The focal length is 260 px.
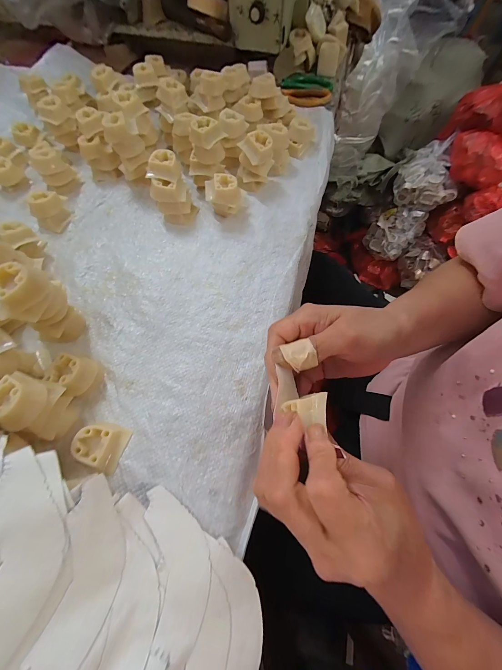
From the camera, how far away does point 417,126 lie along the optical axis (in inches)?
42.02

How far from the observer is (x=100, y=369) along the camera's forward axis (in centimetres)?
27.1

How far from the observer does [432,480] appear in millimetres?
225

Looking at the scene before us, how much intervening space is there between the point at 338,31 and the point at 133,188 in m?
0.551

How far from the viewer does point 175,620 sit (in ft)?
0.592

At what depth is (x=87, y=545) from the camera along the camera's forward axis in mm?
172

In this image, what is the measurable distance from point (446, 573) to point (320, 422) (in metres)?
0.209

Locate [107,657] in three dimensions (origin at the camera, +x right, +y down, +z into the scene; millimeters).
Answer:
(-90, 202, 162)

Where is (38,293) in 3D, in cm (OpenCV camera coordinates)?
(-18.2, -3.6, 22.3)

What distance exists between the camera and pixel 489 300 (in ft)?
0.798

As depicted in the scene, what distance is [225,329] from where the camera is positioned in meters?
0.292

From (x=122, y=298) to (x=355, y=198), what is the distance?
1130mm

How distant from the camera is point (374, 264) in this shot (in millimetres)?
1136

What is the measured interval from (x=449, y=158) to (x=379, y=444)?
111.9cm

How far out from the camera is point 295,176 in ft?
1.314

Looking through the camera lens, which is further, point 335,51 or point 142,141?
point 335,51

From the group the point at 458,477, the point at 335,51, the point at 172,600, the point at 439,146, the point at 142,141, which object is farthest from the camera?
the point at 439,146

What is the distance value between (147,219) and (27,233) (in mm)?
142

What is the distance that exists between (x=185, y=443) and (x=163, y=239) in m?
0.260

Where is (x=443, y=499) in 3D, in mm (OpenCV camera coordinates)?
(158, 136, 214)

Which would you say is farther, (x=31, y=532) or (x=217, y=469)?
(x=217, y=469)

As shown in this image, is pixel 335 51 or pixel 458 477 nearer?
pixel 458 477

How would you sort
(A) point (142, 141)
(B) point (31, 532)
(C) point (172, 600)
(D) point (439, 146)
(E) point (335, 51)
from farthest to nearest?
1. (D) point (439, 146)
2. (E) point (335, 51)
3. (A) point (142, 141)
4. (C) point (172, 600)
5. (B) point (31, 532)
